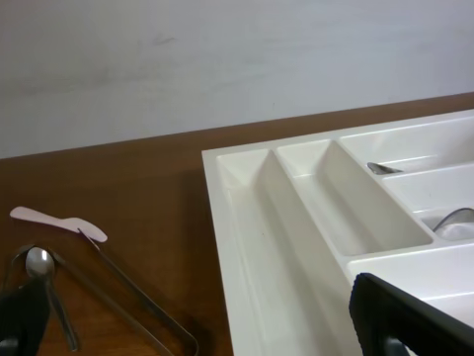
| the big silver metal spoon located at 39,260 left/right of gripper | Left |
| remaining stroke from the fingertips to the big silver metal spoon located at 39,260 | 198mm |
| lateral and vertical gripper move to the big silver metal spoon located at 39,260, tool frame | Left 175mm; down 158mm |
